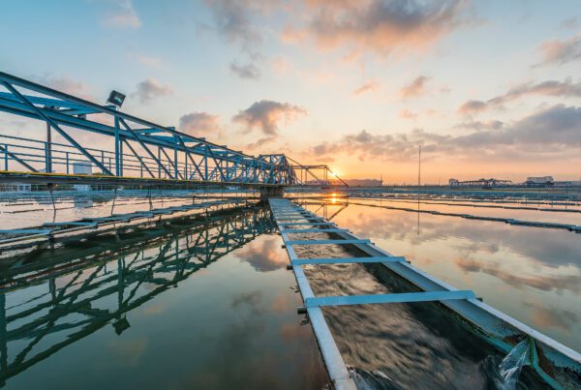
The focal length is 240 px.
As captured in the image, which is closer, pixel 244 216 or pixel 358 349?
pixel 358 349

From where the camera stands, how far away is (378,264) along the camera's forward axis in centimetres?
662

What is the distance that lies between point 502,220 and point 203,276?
19.2 m

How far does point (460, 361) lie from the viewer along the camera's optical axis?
3.01 meters

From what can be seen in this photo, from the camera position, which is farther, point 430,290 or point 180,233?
point 180,233

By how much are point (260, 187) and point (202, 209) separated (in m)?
13.2

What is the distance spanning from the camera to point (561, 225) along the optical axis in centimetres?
1321

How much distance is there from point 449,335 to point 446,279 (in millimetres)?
2548

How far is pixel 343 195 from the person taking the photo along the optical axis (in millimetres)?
59188

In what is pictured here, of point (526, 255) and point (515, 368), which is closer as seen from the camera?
point (515, 368)

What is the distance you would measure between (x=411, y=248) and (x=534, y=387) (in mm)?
6324

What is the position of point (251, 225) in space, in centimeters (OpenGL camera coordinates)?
(-226, -178, -1358)

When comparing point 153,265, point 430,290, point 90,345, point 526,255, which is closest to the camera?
point 90,345

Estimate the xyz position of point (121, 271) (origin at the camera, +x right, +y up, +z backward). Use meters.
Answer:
(-4.38, -1.98, -6.12)

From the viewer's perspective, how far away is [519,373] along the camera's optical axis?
8.71 feet

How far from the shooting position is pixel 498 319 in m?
3.22

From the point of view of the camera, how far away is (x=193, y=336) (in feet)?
11.2

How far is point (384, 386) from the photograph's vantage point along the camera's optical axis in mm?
2572

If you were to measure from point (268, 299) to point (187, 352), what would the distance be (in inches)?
71.8

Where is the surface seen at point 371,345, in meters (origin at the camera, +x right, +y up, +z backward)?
(1.14, -2.14, -3.34)

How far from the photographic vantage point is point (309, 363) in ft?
9.50

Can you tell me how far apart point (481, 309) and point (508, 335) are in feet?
1.48

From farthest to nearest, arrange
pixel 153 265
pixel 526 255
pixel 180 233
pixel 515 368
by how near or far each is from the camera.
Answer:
pixel 180 233 > pixel 526 255 > pixel 153 265 > pixel 515 368
